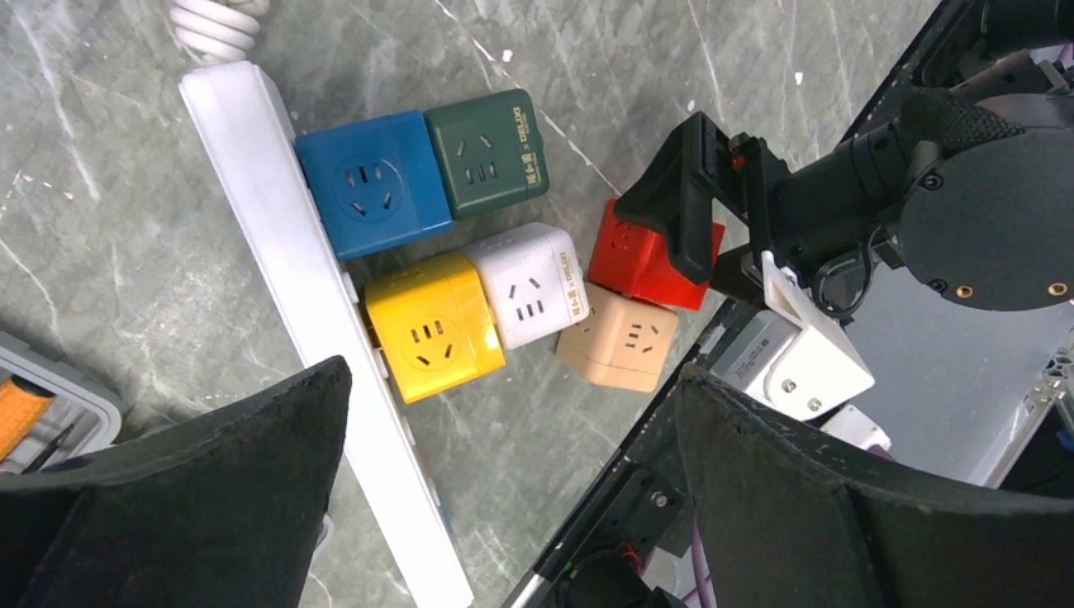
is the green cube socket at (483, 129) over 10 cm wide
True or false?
False
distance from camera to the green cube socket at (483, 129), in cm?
27.6 cm.
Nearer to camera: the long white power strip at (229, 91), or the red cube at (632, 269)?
The long white power strip.
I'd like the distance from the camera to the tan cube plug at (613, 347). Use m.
Around 0.342 m.
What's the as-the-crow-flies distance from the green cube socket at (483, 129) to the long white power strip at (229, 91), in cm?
Straight line: 11.3 cm.
